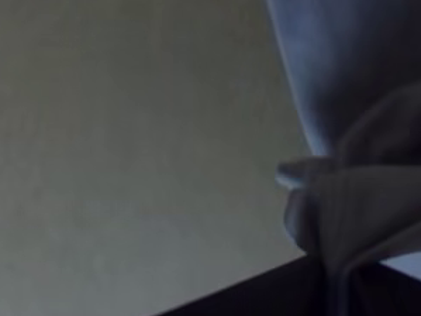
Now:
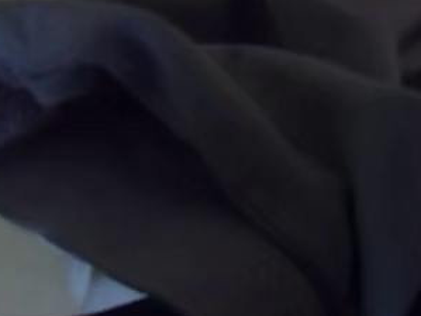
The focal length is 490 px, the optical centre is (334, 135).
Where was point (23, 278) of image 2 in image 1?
[138, 229]
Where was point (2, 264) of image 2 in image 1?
[104, 213]
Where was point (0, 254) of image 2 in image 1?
[101, 199]
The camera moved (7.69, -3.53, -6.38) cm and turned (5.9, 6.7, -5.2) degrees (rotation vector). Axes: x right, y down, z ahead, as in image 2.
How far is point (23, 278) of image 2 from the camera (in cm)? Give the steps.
Same point in image 1: (138, 229)
Lens distortion: too large to triangulate
Estimated depth ≈ 23.3 cm
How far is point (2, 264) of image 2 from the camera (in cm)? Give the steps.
Same point in image 1: (104, 213)
Lens distortion: too large to triangulate
Estimated depth ≈ 23.0 cm
